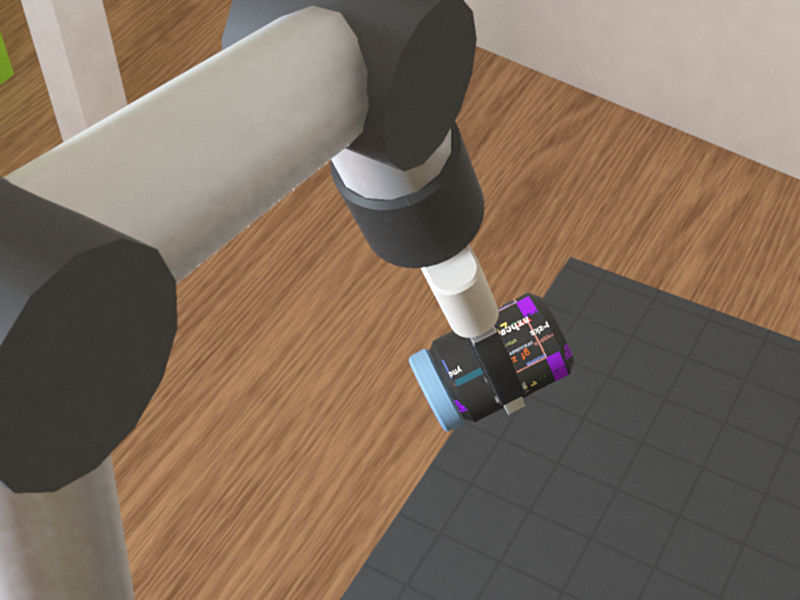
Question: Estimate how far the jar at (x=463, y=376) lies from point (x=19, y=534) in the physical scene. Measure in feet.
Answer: About 1.4ft apart.

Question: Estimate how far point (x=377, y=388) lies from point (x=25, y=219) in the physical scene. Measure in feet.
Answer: About 6.7ft apart.

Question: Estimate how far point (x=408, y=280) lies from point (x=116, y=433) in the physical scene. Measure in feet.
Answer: About 7.2ft apart.

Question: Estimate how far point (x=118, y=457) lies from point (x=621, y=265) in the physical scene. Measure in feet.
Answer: About 3.7ft apart.

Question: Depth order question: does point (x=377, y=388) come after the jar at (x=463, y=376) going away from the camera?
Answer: yep

